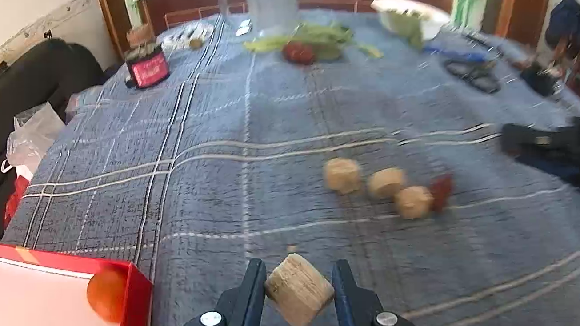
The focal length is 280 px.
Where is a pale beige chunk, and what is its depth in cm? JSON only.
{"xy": [300, 292], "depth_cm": 10.5}
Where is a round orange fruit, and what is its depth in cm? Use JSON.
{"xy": [105, 288], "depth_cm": 11.9}
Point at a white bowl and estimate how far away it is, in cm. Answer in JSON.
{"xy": [434, 13], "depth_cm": 40.6}
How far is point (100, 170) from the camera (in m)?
0.222
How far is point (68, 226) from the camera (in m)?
0.180
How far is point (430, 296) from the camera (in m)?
0.142
